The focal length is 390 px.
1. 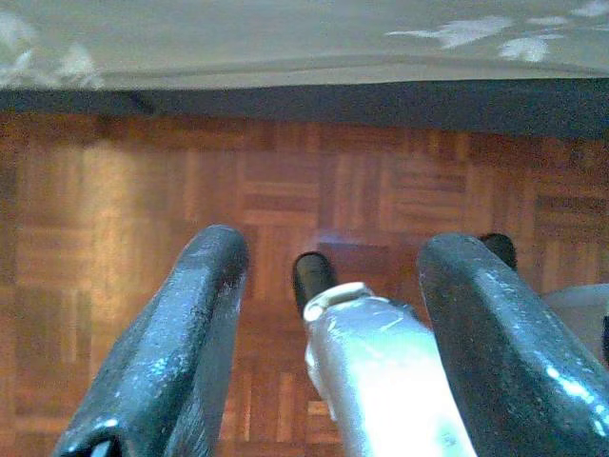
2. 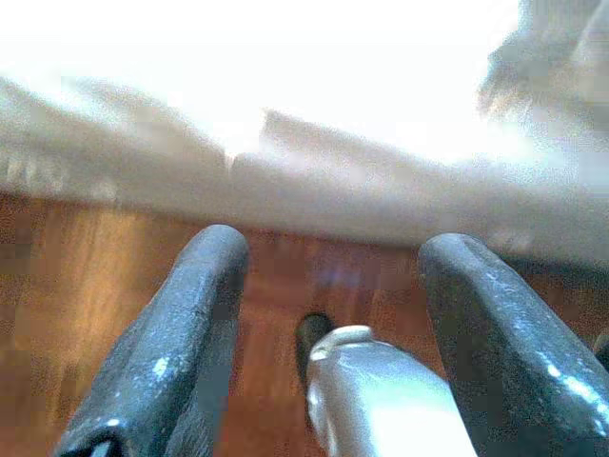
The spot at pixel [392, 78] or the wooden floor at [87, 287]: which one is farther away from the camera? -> As for the spot at pixel [392, 78] and the wooden floor at [87, 287], the farther away is the wooden floor at [87, 287].
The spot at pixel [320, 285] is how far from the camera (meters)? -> The spot at pixel [320, 285] appears at a camera distance of 0.631 metres.
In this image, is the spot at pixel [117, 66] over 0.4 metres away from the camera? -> no
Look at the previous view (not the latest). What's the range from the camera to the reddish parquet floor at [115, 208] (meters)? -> The picture puts the reddish parquet floor at [115, 208] at a depth of 0.637 metres.
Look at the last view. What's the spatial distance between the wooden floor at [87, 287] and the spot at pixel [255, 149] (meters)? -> The actual distance between the wooden floor at [87, 287] and the spot at pixel [255, 149] is close to 0.542 metres.
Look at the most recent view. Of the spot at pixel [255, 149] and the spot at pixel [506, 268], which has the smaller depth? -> In the depth comparison of the spot at pixel [255, 149] and the spot at pixel [506, 268], the closer one is the spot at pixel [506, 268].
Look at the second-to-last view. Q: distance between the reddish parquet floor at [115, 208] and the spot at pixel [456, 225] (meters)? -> Taking depth into account, the reddish parquet floor at [115, 208] and the spot at pixel [456, 225] are 0.586 metres apart.
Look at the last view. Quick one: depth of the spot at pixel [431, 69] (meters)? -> Relative to the camera, the spot at pixel [431, 69] sits at a depth of 0.184 metres.
